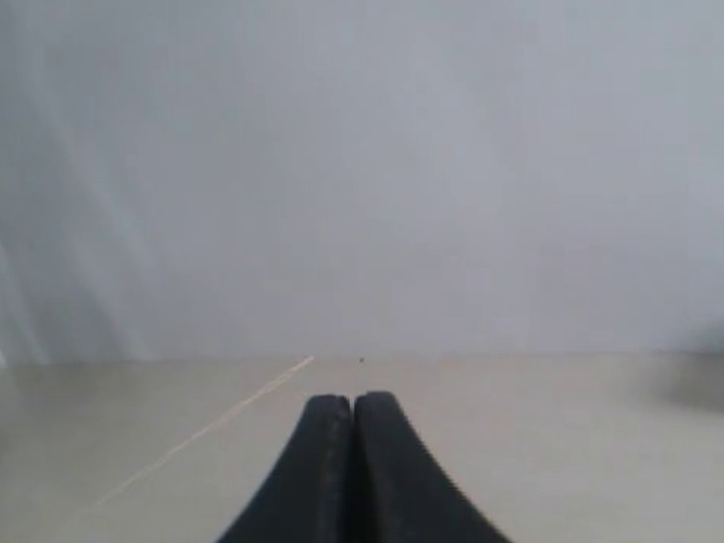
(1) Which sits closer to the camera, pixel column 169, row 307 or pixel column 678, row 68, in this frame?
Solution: pixel column 678, row 68
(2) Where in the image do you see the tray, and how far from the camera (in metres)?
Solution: not visible
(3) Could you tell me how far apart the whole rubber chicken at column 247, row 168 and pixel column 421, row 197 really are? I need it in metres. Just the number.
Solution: can't see any whole rubber chicken
